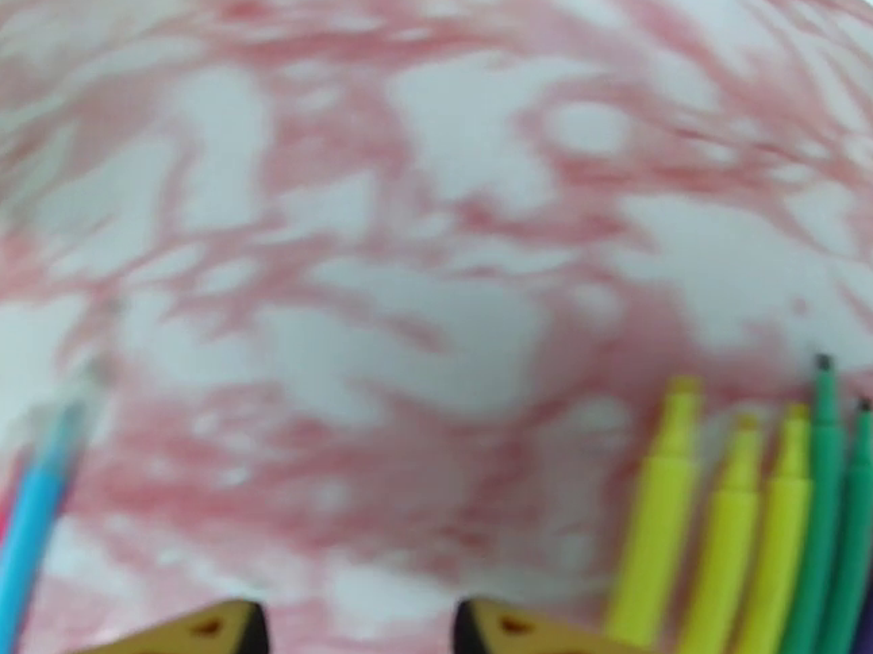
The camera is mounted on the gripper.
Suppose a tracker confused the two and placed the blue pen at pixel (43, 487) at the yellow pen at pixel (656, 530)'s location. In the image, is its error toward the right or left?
right

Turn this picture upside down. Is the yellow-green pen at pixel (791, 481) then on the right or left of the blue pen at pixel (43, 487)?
left

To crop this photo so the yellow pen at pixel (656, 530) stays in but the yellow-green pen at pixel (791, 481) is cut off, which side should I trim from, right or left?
right

